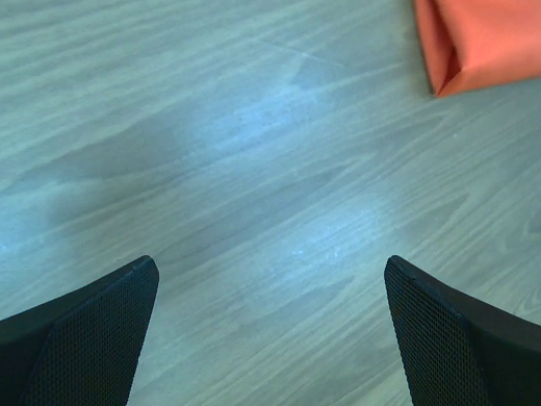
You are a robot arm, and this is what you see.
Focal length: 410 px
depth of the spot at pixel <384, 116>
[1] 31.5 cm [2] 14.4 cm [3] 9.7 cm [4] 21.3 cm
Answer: [1]
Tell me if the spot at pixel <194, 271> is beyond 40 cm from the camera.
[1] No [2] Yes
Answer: [1]
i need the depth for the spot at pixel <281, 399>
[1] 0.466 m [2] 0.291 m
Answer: [2]
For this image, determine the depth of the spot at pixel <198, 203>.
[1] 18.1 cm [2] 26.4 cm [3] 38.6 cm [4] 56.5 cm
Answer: [2]
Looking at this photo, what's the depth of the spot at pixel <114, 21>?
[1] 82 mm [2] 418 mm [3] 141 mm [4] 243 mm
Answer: [4]
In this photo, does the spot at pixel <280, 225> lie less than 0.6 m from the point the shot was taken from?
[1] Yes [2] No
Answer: [1]
